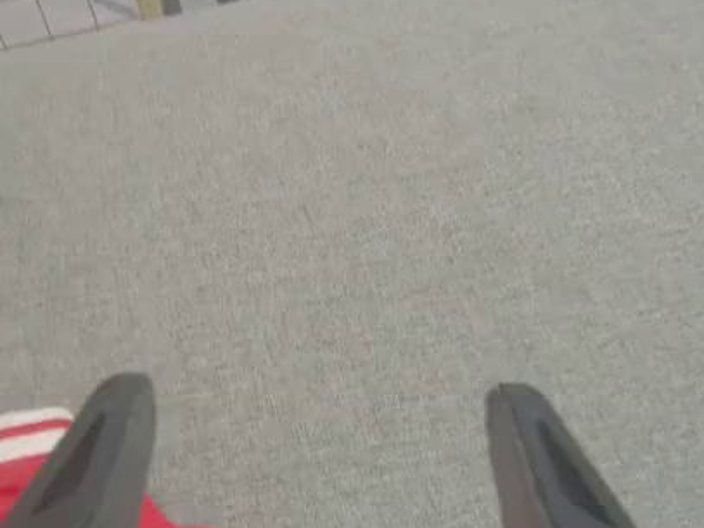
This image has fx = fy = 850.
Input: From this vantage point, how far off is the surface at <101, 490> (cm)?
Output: 8.5 cm
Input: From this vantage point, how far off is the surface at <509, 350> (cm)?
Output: 26.2 cm
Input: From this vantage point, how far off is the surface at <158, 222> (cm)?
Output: 29.3 cm
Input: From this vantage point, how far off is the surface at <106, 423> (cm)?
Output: 9.5 cm
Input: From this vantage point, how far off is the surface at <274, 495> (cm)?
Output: 22.8 cm
